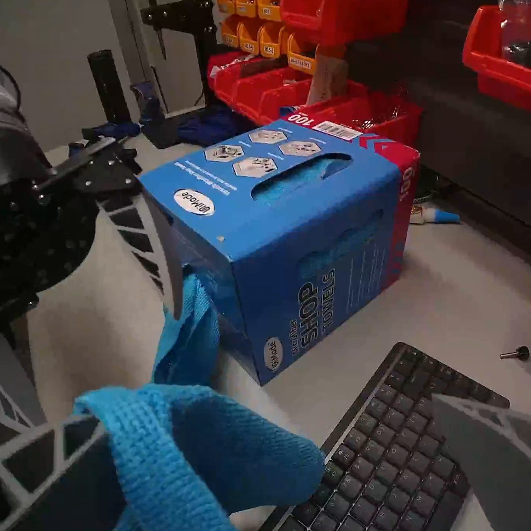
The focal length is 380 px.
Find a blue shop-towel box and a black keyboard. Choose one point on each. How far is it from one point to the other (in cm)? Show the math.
Blue shop-towel box: at (296, 218), depth ≈ 31.1 cm
Black keyboard: at (376, 481), depth ≈ 31.1 cm
Gap across the image ≈ 23.0 cm
Depth gap = 31.1 - 31.1 = 0.0 cm
Distance = √(gap across the image² + depth gap²) = √(23.0² + 0.0²) = 23.0 cm
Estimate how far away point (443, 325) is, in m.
0.46
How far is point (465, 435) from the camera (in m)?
0.09
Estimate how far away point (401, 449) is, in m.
0.33
